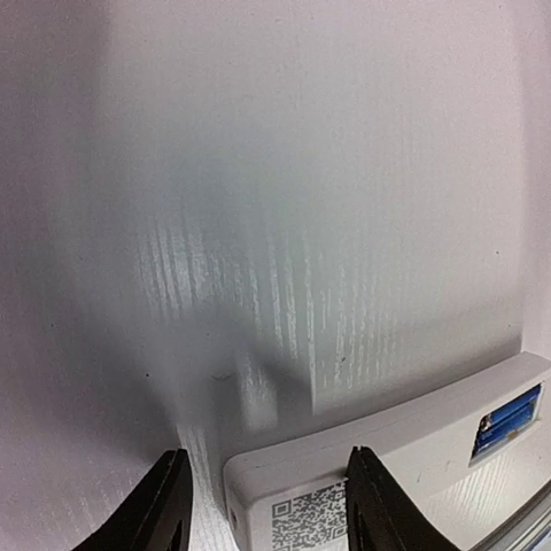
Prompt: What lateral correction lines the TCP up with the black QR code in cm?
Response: 1.3 to the right

